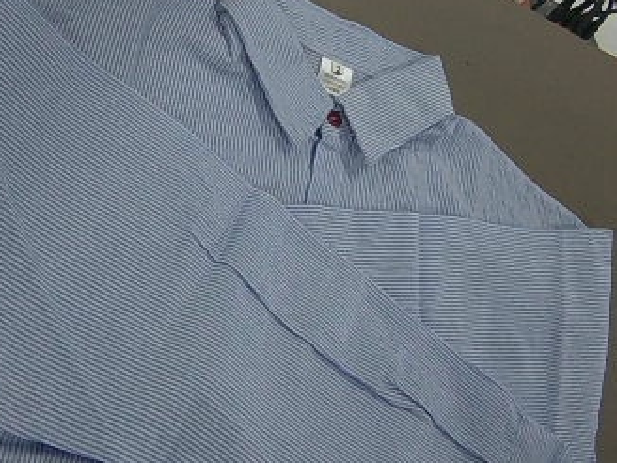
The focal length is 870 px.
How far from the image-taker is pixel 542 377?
63.7 cm

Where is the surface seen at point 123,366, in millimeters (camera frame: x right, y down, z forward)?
(-97, 70, 458)

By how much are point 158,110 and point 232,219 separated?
0.254 ft

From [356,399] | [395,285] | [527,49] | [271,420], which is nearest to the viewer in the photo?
[271,420]

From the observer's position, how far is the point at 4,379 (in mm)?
425

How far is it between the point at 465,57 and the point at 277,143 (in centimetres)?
20.3

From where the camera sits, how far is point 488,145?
66.7 centimetres

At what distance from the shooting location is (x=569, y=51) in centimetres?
75.3

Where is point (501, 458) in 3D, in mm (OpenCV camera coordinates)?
(127, 150, 597)

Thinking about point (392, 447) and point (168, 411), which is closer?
point (168, 411)

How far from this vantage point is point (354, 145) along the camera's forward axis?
1.933 ft

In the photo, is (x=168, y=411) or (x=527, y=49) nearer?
(x=168, y=411)

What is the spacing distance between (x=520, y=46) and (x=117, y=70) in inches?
14.33

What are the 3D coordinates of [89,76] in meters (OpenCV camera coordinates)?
(-0.124, -0.088, 0.488)

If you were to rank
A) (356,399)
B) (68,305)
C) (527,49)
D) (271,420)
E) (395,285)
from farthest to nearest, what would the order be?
(527,49) → (395,285) → (356,399) → (271,420) → (68,305)

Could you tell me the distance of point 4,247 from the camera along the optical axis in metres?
0.441

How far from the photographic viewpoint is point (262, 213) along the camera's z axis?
53.3 cm

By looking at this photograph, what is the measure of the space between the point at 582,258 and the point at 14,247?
17.23 inches

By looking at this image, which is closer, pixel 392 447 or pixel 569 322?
pixel 392 447

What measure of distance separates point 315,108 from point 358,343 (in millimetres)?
154

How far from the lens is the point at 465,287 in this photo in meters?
0.616

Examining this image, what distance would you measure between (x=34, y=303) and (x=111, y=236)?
5.6cm

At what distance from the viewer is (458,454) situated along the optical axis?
57.8 centimetres
